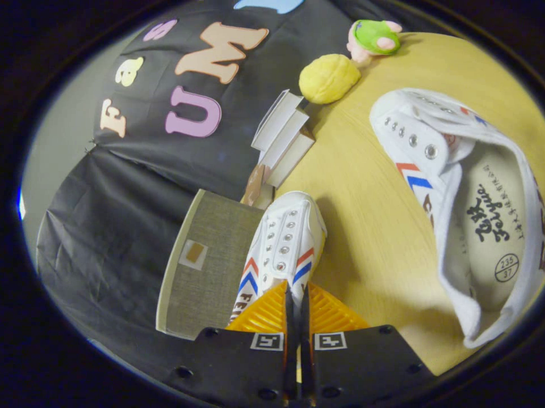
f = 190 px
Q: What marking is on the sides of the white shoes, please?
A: Red and blue stripes
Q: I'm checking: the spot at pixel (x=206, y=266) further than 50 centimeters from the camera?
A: No
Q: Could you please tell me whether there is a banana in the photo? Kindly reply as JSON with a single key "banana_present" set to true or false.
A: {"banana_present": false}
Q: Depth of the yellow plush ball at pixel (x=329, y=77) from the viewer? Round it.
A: Approximately 29 centimeters
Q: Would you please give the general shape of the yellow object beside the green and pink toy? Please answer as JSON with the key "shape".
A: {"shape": "round"}
